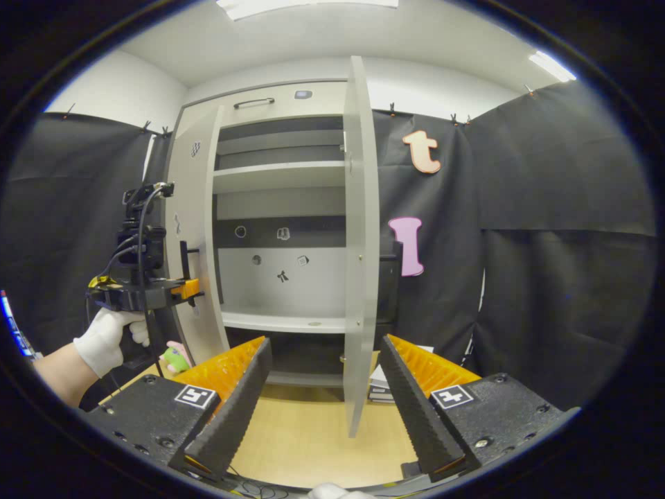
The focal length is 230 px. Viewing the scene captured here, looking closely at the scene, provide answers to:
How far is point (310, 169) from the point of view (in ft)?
1.650

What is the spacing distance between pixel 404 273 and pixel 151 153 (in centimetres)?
164.7

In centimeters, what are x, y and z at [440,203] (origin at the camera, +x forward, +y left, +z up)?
(102.2, -55.1, 26.8)

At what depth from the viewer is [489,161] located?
0.874 metres

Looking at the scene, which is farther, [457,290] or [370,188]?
[457,290]

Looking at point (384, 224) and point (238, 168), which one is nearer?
point (238, 168)

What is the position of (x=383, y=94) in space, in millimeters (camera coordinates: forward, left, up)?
(1009, -318, 1060)

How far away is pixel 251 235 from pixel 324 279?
362 mm

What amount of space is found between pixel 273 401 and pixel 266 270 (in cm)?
60.7

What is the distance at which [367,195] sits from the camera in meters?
0.230

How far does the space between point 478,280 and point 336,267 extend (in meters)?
0.829

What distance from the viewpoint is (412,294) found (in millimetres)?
1066

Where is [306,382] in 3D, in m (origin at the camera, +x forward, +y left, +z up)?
(0.612, 0.082, -0.497)

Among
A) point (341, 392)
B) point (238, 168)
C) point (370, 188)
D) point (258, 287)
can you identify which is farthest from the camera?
point (258, 287)

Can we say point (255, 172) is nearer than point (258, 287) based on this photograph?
Yes

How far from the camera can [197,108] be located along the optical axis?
1.513 ft

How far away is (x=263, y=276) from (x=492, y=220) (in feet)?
3.795

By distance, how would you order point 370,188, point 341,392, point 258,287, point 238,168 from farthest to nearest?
point 258,287 > point 341,392 > point 238,168 > point 370,188

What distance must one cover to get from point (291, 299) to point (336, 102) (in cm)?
81.2

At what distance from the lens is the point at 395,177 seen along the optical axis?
40.23 inches

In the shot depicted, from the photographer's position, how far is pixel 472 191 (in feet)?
3.331

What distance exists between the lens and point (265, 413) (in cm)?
56.0

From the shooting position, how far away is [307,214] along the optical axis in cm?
82.7
